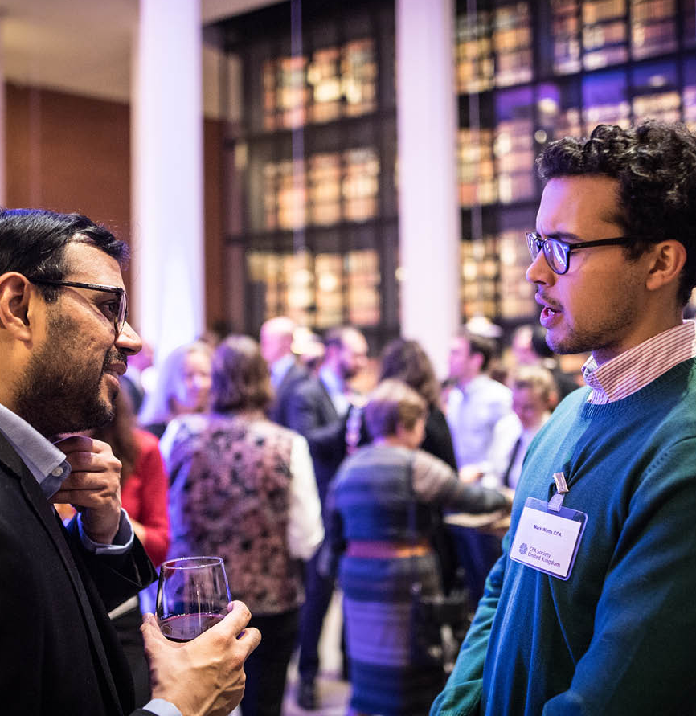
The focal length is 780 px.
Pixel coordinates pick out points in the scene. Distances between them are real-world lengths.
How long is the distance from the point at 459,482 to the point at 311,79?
937 centimetres

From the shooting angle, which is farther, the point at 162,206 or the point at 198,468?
the point at 162,206

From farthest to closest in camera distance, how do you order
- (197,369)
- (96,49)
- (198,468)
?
(96,49) → (197,369) → (198,468)

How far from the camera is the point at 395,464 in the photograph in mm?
2771

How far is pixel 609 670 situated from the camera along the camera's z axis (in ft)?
3.38

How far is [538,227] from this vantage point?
1.34 meters

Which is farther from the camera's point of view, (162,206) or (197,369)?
(162,206)

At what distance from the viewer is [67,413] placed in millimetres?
1100

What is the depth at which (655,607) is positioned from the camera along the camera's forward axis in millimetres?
1014

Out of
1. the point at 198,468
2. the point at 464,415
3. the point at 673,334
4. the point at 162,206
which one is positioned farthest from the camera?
the point at 162,206

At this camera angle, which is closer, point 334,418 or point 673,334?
point 673,334

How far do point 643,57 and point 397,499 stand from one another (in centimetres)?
778

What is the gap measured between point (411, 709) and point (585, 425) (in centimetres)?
177

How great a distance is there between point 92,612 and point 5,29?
9871mm

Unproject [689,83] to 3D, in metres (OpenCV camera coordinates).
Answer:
(3.70, -2.97, 8.45)

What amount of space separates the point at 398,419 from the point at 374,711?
1.02 metres

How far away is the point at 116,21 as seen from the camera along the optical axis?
932 cm

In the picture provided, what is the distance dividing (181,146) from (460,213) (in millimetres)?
4618

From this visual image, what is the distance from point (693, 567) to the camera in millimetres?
1016

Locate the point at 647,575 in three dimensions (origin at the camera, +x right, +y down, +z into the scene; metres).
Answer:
(0.39, 0.29, 1.03)

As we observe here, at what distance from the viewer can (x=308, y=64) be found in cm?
1104

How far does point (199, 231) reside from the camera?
20.2ft

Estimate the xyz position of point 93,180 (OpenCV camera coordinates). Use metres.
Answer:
(-3.85, -2.69, 11.71)
